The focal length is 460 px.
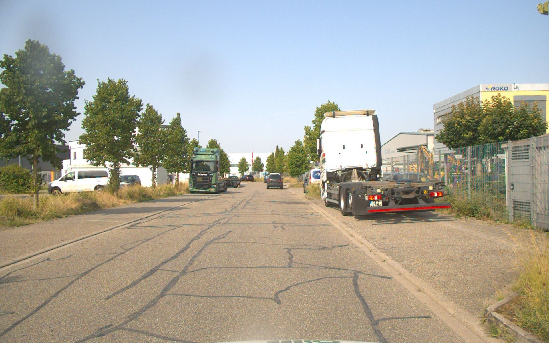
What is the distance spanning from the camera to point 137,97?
2354 centimetres

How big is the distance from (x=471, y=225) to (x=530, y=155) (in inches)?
83.7

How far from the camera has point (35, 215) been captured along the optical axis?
15.0 meters

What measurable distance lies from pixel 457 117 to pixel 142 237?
1339cm

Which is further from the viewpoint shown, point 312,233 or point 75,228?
point 75,228

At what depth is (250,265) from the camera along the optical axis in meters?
7.44

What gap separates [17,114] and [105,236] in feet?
20.7

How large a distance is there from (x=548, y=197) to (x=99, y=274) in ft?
31.8

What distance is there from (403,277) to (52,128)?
13184mm

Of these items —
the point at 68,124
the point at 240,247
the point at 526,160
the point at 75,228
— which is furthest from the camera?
the point at 68,124

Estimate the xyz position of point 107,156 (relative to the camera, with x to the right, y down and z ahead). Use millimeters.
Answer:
(-8405, -582, 22635)

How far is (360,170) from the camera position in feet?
65.0

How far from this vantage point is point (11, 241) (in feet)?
34.2

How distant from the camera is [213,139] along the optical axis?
211 ft

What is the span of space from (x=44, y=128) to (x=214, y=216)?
6263mm

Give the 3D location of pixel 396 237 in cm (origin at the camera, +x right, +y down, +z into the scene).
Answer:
(257, 144, 1014)

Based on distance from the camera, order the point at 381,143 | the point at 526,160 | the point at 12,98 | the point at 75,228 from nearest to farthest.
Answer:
the point at 526,160 → the point at 75,228 → the point at 12,98 → the point at 381,143

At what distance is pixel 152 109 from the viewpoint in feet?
102

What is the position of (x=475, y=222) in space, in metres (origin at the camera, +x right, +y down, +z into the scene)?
(5.18, 1.35, 12.16)

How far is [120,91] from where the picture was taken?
76.4ft

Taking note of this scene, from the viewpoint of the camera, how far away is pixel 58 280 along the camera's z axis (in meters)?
6.74

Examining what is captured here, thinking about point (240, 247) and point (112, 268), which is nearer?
point (112, 268)

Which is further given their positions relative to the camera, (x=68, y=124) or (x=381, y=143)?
(x=381, y=143)
